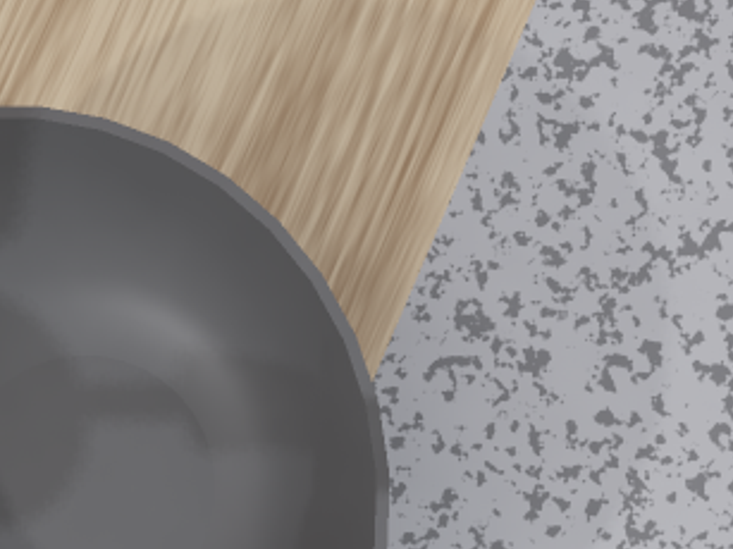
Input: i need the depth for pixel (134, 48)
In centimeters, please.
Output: Approximately 27.5 centimeters
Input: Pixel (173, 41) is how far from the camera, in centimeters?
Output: Approximately 27.4 centimeters
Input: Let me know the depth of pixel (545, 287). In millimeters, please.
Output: Approximately 248 millimeters
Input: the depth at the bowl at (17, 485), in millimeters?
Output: Approximately 248 millimeters
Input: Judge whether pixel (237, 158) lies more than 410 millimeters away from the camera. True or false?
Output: False
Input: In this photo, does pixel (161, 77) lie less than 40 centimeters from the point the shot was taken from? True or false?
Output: True
